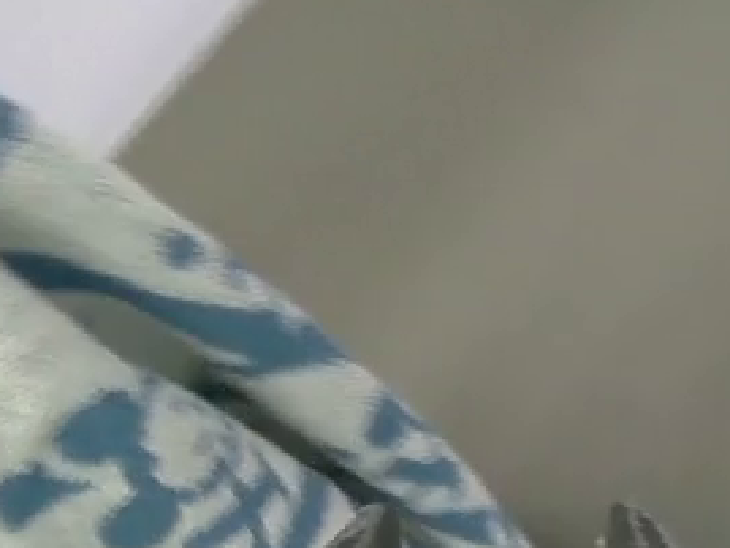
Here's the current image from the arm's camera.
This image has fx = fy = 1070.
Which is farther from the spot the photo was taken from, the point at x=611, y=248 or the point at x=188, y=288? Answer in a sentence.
As for the point at x=611, y=248 and the point at x=188, y=288, the farther away is the point at x=611, y=248.
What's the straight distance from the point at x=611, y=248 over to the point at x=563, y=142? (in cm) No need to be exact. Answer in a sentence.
The distance separating the point at x=611, y=248 and the point at x=563, y=142 is roughly 9cm.
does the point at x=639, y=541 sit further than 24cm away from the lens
No.
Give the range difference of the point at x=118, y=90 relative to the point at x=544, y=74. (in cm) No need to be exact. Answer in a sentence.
The difference in camera distance, the point at x=118, y=90 minus the point at x=544, y=74, is 22cm.
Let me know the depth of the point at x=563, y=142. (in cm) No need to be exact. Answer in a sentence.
Along the camera's viewing axis, the point at x=563, y=142 is 62cm out.
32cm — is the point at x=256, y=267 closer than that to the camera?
No.
